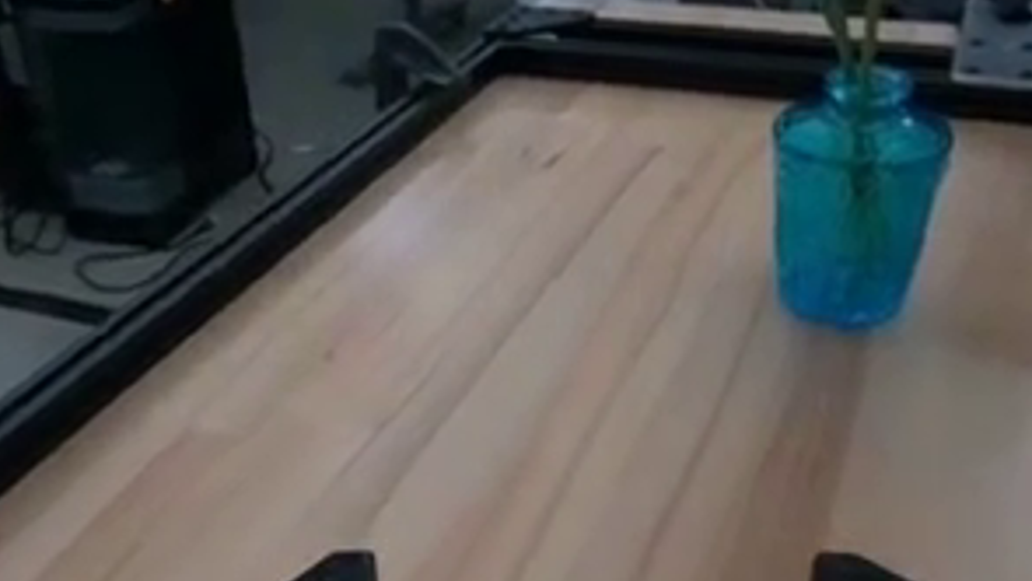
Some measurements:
If each half of the frame held a separate inventory, which half's inventory, right or left, would contain the teal vase?

right

If only the left half of the picture were kept, would the teal vase be cropped out?

yes

